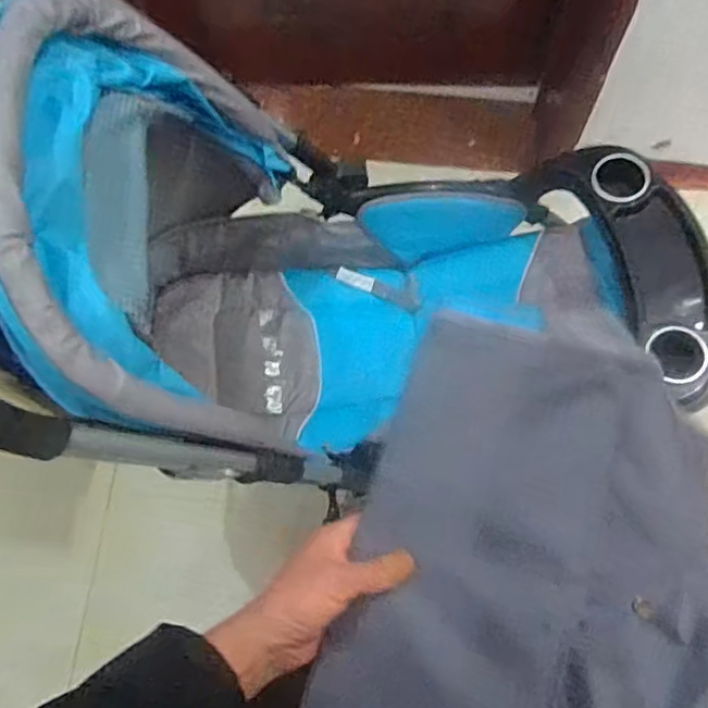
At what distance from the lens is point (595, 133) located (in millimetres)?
1664

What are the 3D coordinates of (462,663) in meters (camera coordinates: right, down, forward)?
(0.073, 0.210, 0.405)

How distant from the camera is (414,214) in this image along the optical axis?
1.049 metres

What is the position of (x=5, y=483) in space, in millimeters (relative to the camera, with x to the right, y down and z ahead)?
(-777, 297, 1491)

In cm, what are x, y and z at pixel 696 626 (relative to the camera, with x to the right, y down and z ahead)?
(23.4, 18.6, 39.4)

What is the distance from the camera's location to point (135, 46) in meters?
0.708

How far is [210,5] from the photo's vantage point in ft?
5.696

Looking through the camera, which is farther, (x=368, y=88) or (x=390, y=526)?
(x=368, y=88)

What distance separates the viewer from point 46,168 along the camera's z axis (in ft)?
1.834

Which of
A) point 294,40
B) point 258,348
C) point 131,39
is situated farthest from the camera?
point 294,40

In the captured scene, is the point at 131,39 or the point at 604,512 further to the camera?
the point at 131,39

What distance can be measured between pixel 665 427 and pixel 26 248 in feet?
1.611

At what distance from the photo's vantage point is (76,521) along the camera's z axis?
145.9 centimetres

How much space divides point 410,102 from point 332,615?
1605 mm

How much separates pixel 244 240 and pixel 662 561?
81.8 centimetres

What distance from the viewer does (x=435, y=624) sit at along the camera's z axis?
41.9 centimetres

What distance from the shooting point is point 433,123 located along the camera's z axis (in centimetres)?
178.3

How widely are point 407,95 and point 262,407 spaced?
1.118 meters

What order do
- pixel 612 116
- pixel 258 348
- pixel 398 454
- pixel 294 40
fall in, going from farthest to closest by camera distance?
pixel 294 40 > pixel 612 116 > pixel 258 348 > pixel 398 454

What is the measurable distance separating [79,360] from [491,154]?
59.52 inches

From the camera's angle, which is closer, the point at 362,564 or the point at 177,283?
the point at 362,564

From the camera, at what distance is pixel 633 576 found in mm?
397

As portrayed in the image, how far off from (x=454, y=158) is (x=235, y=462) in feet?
4.578
